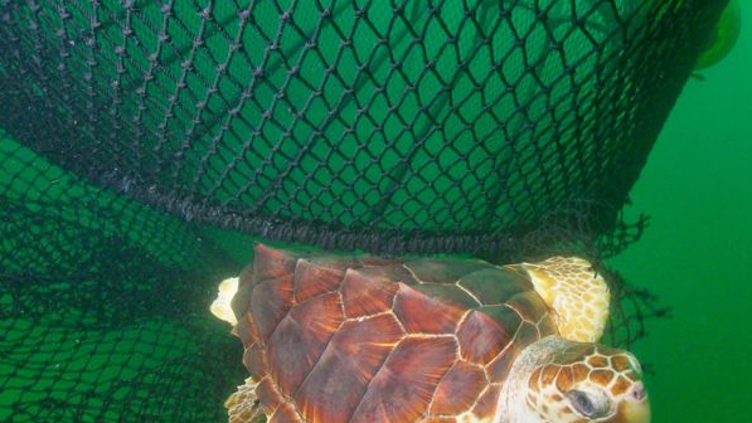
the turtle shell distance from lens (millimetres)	1076
